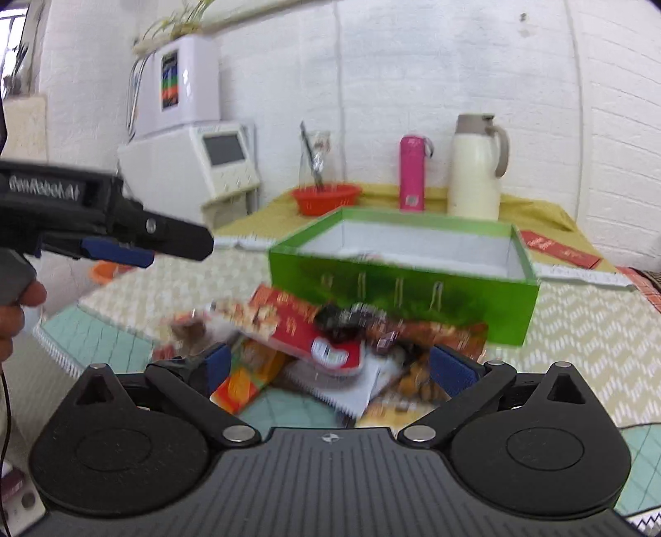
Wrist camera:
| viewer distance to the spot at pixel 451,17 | 0.561 meters |
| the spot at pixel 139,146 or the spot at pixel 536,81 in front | the spot at pixel 536,81 |
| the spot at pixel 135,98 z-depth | 0.666 meters |
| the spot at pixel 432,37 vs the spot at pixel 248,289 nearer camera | the spot at pixel 248,289 |
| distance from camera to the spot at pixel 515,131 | 0.632 meters |
